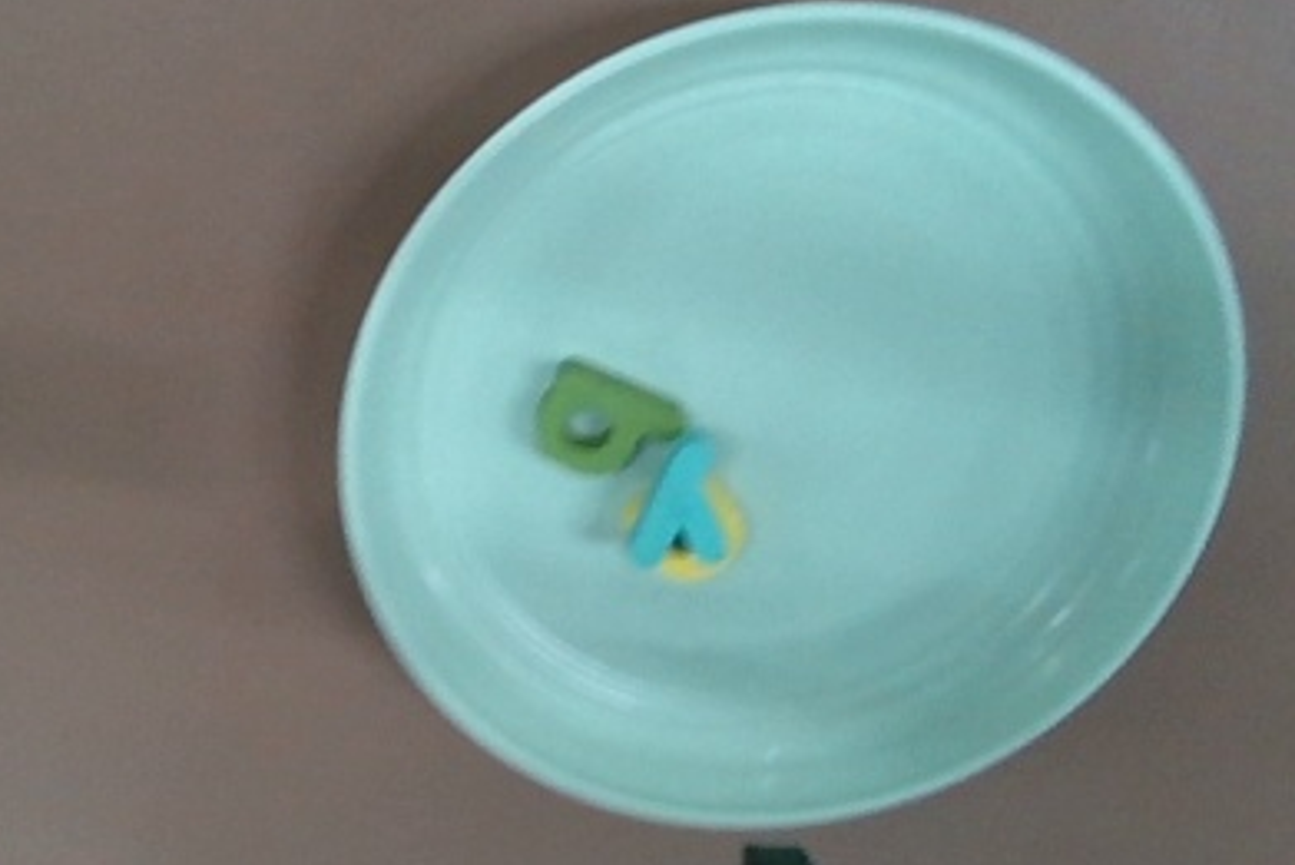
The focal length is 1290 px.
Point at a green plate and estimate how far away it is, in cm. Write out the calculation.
Location: (982, 270)
Opposite edges: (342, 417), (1240, 417)
Apparent size = 1240 - 342 = 898 px
True size ≈ 19.8 cm
Depth = focal length × true size / apparent size = 1290 × 19.8 / 898 = 28.4 cm
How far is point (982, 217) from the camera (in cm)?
28.2
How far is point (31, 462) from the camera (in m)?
0.31
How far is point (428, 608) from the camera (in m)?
0.31
